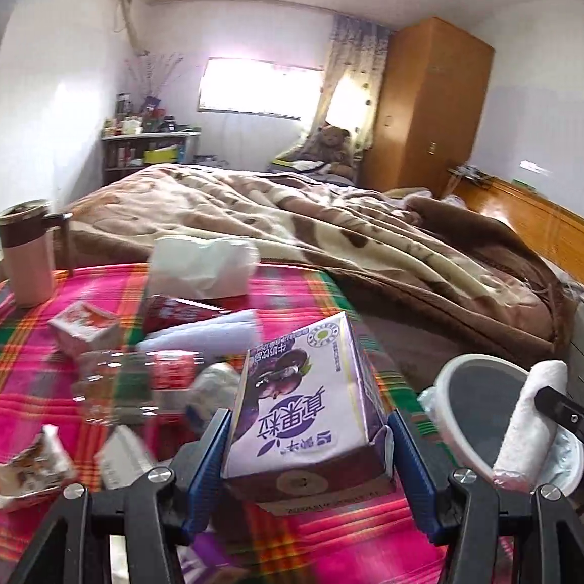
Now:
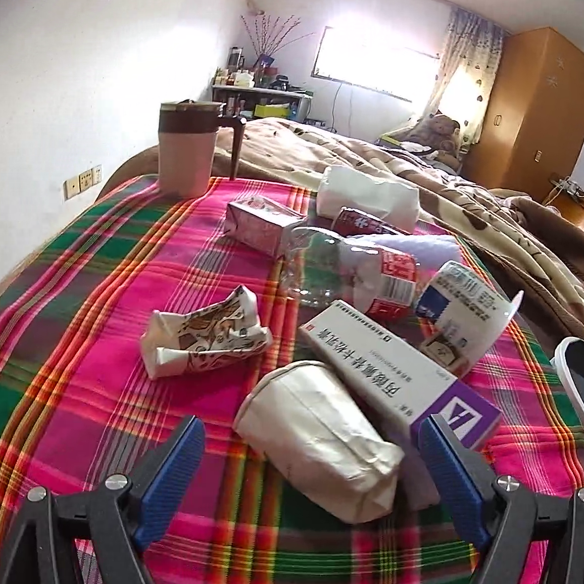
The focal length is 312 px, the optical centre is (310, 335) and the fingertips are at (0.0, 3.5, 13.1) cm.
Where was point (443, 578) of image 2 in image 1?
out of view
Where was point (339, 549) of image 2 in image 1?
out of view
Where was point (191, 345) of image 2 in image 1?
[24, 482]
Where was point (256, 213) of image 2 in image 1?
[69, 330]
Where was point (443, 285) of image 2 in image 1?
[200, 402]
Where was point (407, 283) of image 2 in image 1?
[185, 392]
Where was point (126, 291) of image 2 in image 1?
out of view
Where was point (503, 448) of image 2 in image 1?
[327, 546]
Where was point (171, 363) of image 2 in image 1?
[6, 507]
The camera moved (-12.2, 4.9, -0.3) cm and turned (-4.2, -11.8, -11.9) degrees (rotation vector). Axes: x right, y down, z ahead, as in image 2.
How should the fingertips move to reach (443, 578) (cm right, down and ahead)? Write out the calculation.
In image 1: out of view, so can't triangulate
Depth by eye ≈ 11.6 cm
Right of the camera ≈ 7.0 cm
Down from the camera ≈ 12.9 cm
Offset = (right, down, depth) - fingertips = (7.0, 12.9, 11.6) - (0.0, 3.5, 13.1) = (7.0, 9.4, -1.5) cm
Between the fingers? no
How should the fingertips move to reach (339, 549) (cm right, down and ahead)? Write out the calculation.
In image 1: out of view, so can't triangulate
Depth by eye ≈ 12.5 cm
Right of the camera ≈ 1.4 cm
Down from the camera ≈ 10.4 cm
Offset = (right, down, depth) - fingertips = (1.4, 10.4, 12.5) - (0.0, 3.5, 13.1) = (1.4, 6.9, -0.6) cm
Between the fingers? no
